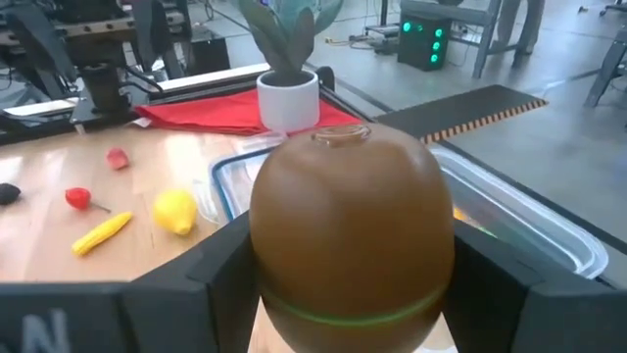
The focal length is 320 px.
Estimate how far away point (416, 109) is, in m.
2.408
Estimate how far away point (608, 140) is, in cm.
194.9
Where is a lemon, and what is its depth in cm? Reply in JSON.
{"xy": [174, 207], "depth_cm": 32.2}
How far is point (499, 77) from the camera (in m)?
2.833
